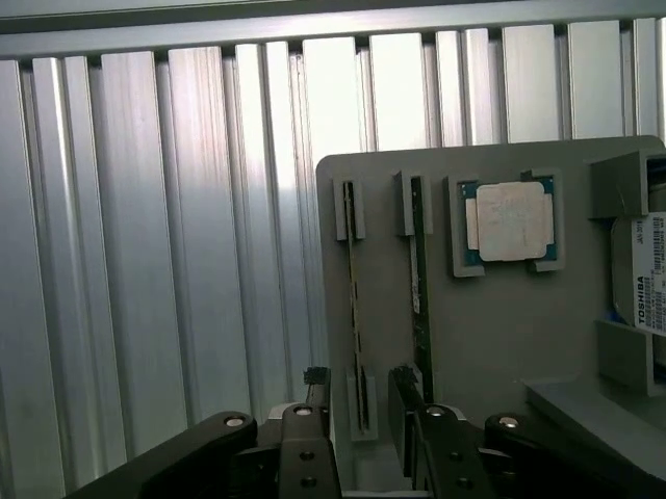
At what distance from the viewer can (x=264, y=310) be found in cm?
24.3

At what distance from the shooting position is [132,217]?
0.789 ft

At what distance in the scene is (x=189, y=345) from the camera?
0.797 ft

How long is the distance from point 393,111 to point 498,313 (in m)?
0.13

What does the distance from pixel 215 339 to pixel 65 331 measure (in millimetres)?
91

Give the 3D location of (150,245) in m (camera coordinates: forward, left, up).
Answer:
(0.241, 0.107, 0.005)

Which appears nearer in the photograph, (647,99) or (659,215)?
(659,215)

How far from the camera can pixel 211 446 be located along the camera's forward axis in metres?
0.09

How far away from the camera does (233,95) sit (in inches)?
9.51

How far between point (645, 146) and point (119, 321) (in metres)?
0.33

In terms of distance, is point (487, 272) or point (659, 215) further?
point (487, 272)

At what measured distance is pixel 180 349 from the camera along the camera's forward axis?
9.54 inches

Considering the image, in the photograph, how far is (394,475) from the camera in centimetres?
22.2

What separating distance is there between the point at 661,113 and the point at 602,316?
129mm

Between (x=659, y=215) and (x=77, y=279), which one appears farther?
(x=77, y=279)

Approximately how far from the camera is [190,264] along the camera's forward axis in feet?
0.79

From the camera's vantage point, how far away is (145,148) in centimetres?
23.9

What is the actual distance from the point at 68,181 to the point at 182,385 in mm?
138

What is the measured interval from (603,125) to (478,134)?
0.08 meters

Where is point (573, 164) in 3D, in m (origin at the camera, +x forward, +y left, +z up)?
(0.238, -0.142, 0.053)

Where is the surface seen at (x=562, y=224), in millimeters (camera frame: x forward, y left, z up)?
(227, -129, 17)
